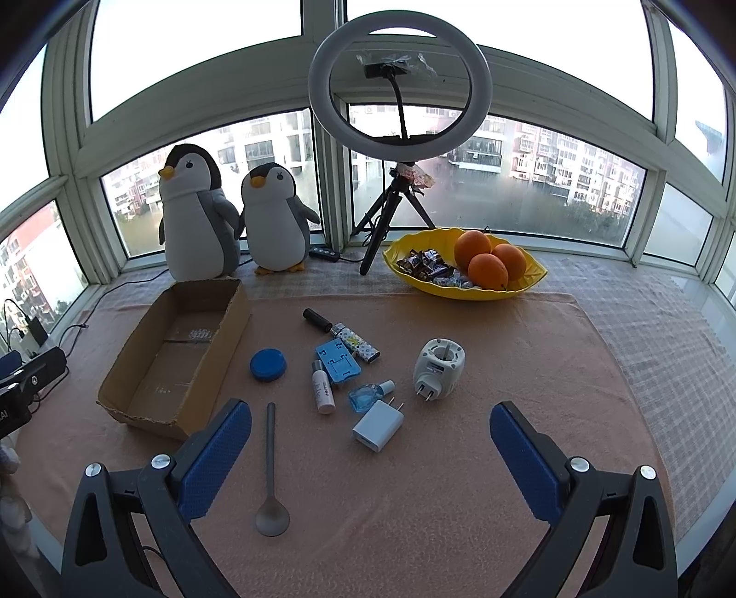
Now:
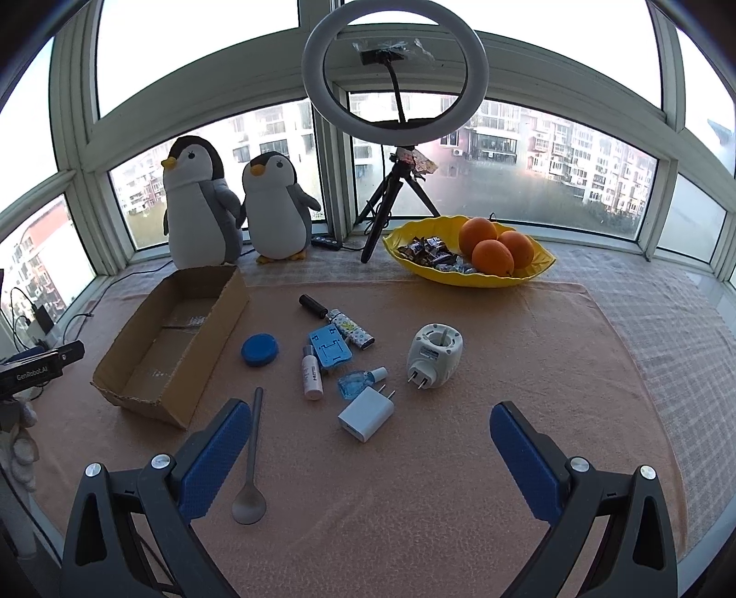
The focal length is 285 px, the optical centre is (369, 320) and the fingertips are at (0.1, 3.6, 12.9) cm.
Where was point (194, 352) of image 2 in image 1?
[204, 370]
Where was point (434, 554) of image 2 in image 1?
[448, 550]
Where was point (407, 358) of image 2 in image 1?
[414, 372]
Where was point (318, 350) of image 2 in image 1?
[327, 365]
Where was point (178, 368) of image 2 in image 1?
[191, 388]
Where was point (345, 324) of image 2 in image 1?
[351, 338]
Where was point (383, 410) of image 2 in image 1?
[395, 422]
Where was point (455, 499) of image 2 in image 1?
[463, 500]
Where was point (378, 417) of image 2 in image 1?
[390, 429]
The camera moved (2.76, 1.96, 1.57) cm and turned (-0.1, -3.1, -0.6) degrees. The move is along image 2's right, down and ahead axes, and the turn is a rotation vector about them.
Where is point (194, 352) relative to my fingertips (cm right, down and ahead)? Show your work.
In image 1: (204, 370)
Lens distortion: too large to triangulate
Depth ≈ 29.4 cm
Right of the camera ≈ -21.0 cm
Down from the camera ≈ 3.9 cm
From the fingertips = (right, down, depth) − fingertips = (-21.0, 3.9, 29.4) − (0.1, 3.6, 12.9) = (-21.1, 0.3, 16.5) cm
Would closing now pinch that exact spot? no
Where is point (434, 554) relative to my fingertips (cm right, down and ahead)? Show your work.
In image 1: (448, 550)
Lens distortion: too large to triangulate
Depth ≈ 17.7 cm
Right of the camera ≈ 5.6 cm
Down from the camera ≈ 20.0 cm
From the fingertips = (right, down, depth) − fingertips = (5.6, 20.0, 17.7) − (0.1, 3.6, 12.9) = (5.5, 16.4, 4.8) cm
Would closing now pinch that exact spot? no
